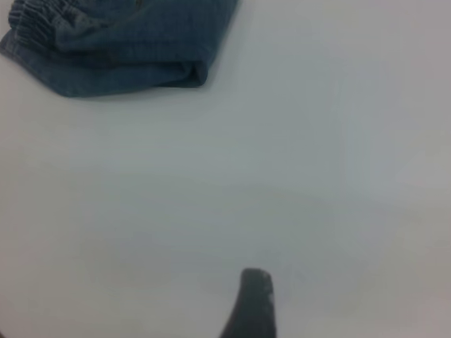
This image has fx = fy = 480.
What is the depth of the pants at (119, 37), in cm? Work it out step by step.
True size ~ 26.3 cm
Endpoints: (3, 37), (223, 37)
Apparent size = 223 - 3 = 220 px
Distance = focal length * true size / apparent size = 480 * 26.3 / 220 = 57.4 cm
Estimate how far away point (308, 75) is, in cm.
54.4
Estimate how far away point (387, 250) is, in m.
0.428
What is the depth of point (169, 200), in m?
0.462
